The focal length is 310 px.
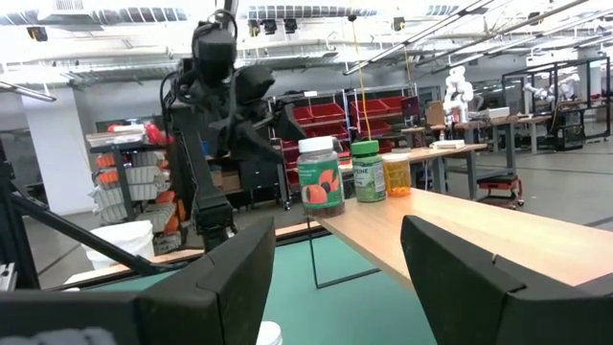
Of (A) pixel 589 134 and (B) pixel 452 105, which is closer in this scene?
(B) pixel 452 105

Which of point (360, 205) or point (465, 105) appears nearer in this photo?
point (360, 205)

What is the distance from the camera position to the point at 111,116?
5036 mm

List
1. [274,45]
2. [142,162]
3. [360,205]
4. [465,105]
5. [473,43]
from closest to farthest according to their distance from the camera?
1. [360,205]
2. [142,162]
3. [465,105]
4. [274,45]
5. [473,43]

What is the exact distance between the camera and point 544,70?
4.989m

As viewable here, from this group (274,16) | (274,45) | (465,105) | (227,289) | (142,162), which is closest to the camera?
(227,289)

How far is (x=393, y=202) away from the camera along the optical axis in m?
0.469

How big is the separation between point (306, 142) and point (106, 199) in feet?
8.230

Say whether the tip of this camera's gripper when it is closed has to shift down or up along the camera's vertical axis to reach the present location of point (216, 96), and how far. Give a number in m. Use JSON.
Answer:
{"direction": "up", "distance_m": 0.141}

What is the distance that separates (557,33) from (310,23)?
13.429 feet

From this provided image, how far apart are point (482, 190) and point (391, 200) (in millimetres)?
3535

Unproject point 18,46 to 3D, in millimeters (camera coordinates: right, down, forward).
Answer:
(-3794, -1672, 4026)

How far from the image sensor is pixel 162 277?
644 mm

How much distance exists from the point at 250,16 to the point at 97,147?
2539mm

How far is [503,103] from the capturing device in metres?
5.152

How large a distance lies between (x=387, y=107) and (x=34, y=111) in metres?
5.524

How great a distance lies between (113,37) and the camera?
4.196 m

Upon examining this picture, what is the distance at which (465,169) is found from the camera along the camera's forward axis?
3428 mm

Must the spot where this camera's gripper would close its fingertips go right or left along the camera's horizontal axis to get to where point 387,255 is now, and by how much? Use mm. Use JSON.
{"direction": "right", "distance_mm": 66}

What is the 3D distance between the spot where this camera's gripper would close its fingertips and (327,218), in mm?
339

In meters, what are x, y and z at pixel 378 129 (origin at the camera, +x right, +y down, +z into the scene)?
(1.084, -0.676, 4.740)

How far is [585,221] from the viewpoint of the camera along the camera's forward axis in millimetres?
2664

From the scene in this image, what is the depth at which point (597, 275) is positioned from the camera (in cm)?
21.2

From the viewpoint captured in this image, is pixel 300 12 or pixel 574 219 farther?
pixel 300 12

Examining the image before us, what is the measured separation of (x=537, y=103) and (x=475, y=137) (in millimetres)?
2657

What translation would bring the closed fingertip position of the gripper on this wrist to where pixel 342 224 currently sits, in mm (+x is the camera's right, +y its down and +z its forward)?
(35, 48, 299)

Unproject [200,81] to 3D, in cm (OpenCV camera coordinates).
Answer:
(-17.1, -14.7, 49.1)
